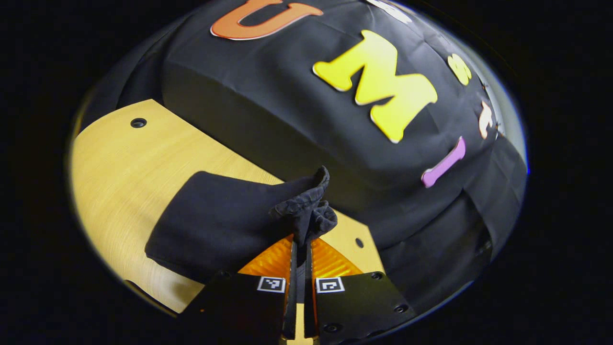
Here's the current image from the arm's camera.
the bunched cuffs located at <306, 208> camera range:
12 cm
true distance the bunched cuffs located at <306, 208> to the surface at <178, 161>:
34 cm
distance from camera to the surface at <217, 137>:
38 cm
greater camera distance (the surface at <258, 139>, the surface at <316, 106>):
The surface at <258, 139>
the surface at <390, 267> range from camera:
67 cm
